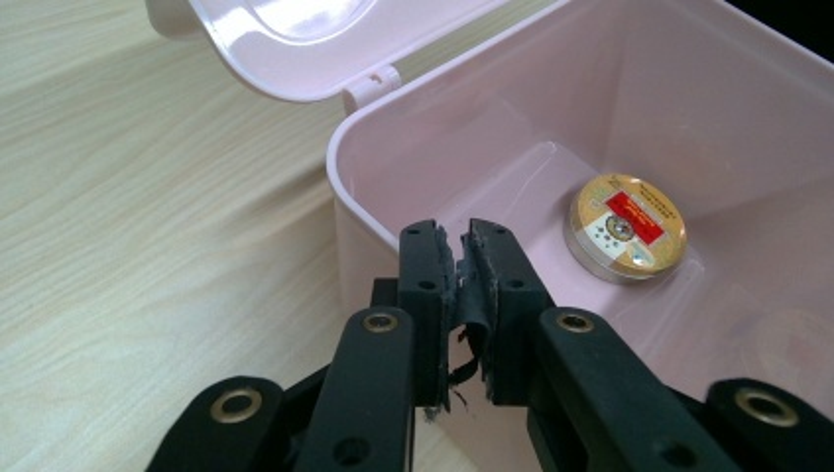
Jaw opening for the round tin at (624,229)? Use centimeters. Format: JSON
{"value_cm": 6.6}
Let me know the depth of the lid at (299,46). Use centimeters. Format: JSON
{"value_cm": 19.4}
Report the depth value at the round tin at (624,229). Use centimeters. Format: JSON
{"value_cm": 25.7}
